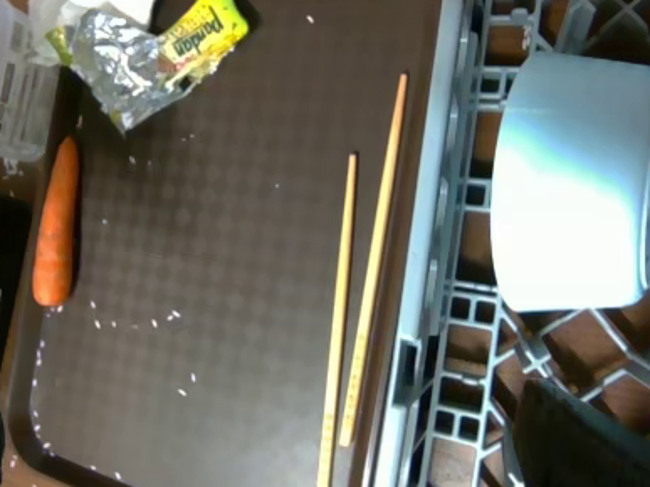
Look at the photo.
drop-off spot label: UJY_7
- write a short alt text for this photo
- a dark tray with a carrot, two chopsticks, a torn wrapper and scattered white grains, next to a grey rack holding a pale cup.
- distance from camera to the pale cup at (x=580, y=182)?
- 20.6 cm, roughly.
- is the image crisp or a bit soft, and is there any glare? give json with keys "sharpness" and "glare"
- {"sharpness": "a bit soft", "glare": true}
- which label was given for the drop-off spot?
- UJY_7
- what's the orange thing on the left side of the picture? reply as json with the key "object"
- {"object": "carrot"}
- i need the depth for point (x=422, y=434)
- It's 31.6 cm away.
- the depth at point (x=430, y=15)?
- 35.2 cm from the camera.
